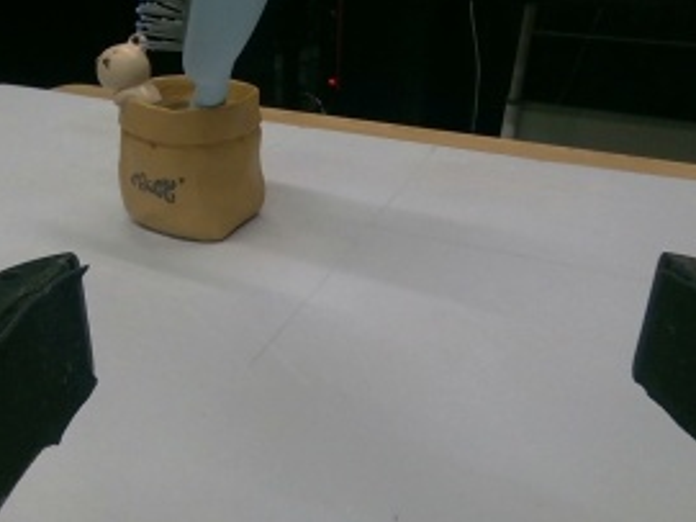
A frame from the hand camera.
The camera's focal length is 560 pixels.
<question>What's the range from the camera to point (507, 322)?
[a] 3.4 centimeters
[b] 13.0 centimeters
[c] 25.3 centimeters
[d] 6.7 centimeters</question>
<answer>[c]</answer>
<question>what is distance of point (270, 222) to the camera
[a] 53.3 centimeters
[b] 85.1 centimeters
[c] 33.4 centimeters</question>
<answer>[c]</answer>
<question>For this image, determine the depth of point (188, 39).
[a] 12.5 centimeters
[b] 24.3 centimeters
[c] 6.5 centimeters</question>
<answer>[b]</answer>
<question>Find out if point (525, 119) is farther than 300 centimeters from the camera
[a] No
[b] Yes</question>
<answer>[a]</answer>
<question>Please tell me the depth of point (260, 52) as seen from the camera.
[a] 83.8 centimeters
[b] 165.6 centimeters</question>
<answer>[b]</answer>
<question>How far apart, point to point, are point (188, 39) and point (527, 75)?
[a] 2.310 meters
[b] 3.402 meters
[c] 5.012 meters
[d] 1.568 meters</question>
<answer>[d]</answer>
